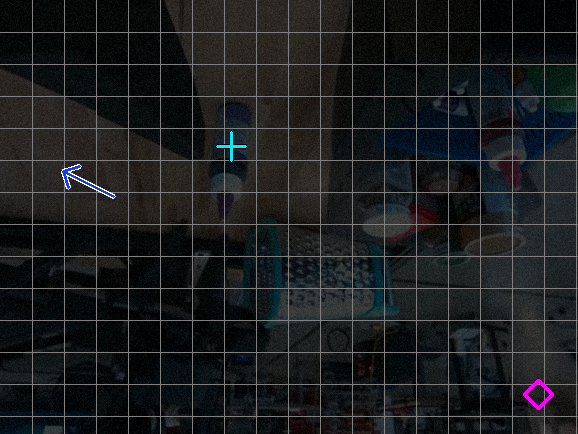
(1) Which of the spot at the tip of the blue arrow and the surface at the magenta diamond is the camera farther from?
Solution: It would be the surface at the magenta diamond.
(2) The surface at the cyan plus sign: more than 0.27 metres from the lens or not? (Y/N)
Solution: Y
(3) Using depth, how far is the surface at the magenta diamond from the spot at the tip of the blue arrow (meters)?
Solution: About 7.121 metres, straight-line.
